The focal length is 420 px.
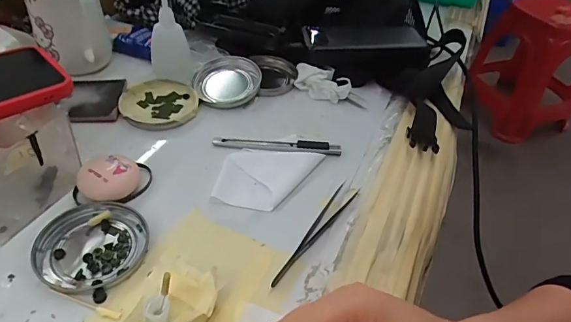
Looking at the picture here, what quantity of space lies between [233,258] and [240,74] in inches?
9.78

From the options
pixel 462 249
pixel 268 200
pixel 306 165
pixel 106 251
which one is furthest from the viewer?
pixel 462 249

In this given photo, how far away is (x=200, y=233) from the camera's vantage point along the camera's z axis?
338mm

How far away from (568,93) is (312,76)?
1.679m

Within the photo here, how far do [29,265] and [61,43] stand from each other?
0.853 feet

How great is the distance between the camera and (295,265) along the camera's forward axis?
12.74 inches

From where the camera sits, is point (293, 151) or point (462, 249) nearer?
point (293, 151)

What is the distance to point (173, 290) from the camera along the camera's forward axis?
0.267m

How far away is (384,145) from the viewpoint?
44.0 centimetres

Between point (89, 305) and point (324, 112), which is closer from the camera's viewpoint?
point (89, 305)

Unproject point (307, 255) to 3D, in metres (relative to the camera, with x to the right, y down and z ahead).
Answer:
(0.017, 0.074, 0.330)

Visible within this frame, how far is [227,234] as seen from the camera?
34.1cm

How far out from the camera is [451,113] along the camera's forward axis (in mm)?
490

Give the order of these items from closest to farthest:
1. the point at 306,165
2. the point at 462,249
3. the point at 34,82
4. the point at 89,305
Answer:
1. the point at 89,305
2. the point at 306,165
3. the point at 34,82
4. the point at 462,249

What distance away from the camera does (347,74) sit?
0.513m

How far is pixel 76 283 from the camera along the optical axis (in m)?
0.299

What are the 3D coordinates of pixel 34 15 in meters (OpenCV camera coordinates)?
(-0.261, -0.152, 0.444)

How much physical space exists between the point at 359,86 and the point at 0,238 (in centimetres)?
39.3

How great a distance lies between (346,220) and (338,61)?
0.230m

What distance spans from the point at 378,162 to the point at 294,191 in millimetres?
97

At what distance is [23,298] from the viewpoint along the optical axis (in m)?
0.289

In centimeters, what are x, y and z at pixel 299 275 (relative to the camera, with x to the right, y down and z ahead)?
(1.0, 8.6, 31.9)

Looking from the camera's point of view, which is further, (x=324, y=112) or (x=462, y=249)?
(x=462, y=249)
